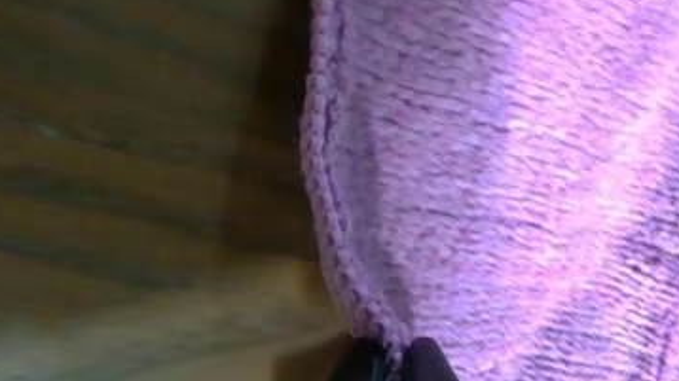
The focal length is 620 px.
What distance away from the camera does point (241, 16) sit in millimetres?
87

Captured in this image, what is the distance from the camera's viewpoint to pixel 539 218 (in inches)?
5.36

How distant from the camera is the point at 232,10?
8.6 centimetres

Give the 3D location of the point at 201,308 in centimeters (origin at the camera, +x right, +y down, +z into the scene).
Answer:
(-2.2, 1.9, 10.4)

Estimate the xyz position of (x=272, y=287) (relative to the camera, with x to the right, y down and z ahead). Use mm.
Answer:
(-11, 17, 110)

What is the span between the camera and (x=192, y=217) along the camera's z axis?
9.6cm

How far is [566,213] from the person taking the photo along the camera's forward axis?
0.463 ft

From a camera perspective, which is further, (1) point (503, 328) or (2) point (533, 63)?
(1) point (503, 328)

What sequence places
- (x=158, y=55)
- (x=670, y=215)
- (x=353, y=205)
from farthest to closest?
(x=670, y=215) > (x=353, y=205) > (x=158, y=55)

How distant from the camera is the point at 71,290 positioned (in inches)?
3.55

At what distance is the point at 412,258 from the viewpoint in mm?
119

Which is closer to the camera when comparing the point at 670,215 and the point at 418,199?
the point at 418,199

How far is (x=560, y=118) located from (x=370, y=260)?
0.173ft

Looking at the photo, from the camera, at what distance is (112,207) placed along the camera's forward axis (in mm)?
88

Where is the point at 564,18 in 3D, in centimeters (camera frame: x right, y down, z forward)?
(4.5, -3.5, 11.9)

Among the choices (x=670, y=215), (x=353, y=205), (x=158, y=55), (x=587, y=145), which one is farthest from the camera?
(x=670, y=215)

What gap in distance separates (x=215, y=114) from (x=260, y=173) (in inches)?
0.51

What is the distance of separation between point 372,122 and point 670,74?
8.9 centimetres

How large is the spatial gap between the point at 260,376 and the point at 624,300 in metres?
0.102

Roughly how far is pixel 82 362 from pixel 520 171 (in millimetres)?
88

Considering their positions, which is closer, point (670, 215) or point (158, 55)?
point (158, 55)

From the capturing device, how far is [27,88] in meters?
0.077
